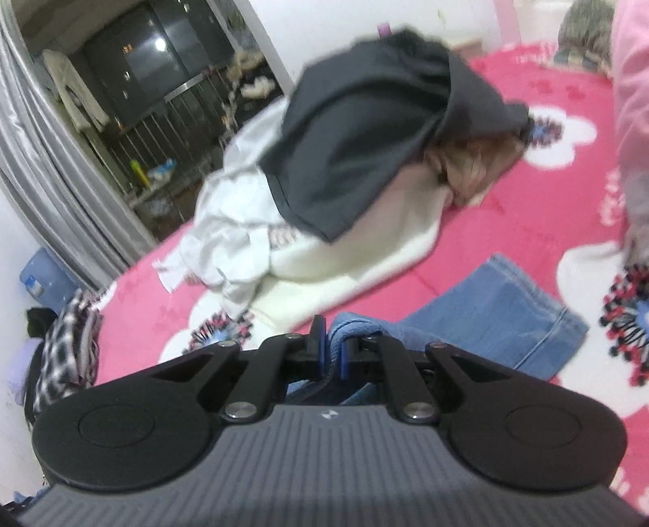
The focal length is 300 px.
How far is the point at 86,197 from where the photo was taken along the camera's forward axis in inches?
46.69

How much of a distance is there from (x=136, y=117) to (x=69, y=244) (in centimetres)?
186.9

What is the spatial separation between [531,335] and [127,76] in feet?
11.589

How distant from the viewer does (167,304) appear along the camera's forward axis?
0.491 meters

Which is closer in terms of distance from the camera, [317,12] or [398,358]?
[398,358]

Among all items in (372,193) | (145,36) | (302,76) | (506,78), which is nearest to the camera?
(372,193)

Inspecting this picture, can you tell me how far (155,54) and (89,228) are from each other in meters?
2.208

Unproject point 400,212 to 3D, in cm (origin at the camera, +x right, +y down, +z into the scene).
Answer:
(7.9, -5.2, 33.1)

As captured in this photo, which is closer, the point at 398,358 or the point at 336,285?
the point at 398,358

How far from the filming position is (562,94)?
0.453 meters

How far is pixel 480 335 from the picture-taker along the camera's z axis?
0.220 meters

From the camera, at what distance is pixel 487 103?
1.057 ft

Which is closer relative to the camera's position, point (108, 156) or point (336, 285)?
point (336, 285)

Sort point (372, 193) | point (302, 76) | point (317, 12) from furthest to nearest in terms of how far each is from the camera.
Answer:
point (317, 12)
point (302, 76)
point (372, 193)

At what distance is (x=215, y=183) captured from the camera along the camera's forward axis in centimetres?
55.6

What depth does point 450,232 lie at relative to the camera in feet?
1.089

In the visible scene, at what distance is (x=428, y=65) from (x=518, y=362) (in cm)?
33.6

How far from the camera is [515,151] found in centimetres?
36.9

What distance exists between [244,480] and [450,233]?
33.7 centimetres

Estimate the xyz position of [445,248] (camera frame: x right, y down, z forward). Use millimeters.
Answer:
(127, -12, 319)

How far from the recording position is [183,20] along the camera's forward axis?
213.9 centimetres

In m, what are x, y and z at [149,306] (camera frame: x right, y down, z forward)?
(-0.352, 0.093, 0.515)

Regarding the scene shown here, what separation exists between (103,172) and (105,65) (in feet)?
6.605
